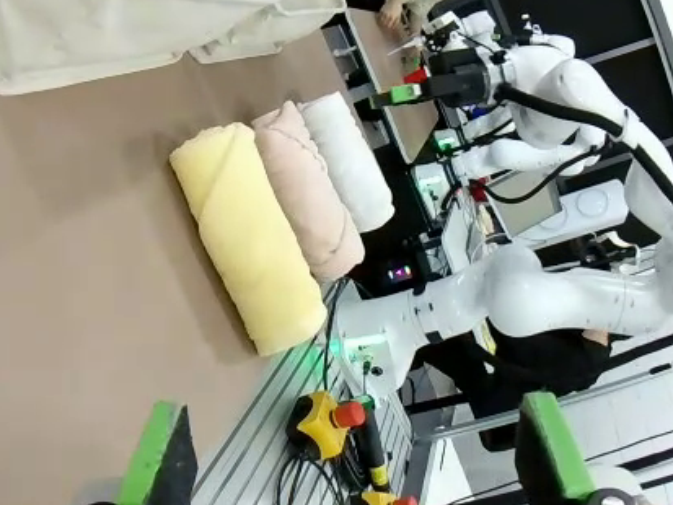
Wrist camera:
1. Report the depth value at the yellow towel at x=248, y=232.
52.0 cm
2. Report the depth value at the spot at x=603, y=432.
285.3 cm
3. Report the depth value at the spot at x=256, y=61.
78.8 cm
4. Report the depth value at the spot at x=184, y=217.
52.6 cm
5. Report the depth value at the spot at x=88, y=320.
38.2 cm
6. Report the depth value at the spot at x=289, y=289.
53.2 cm
